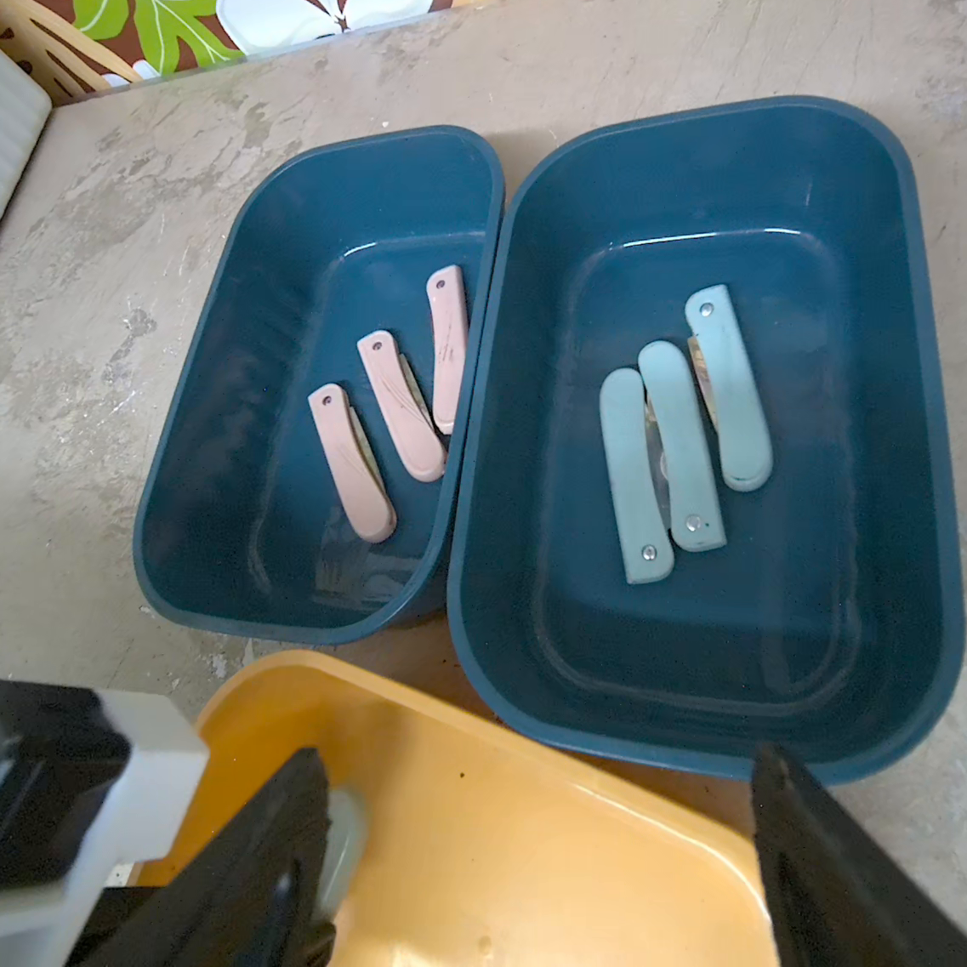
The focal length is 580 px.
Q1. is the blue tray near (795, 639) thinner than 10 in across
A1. yes

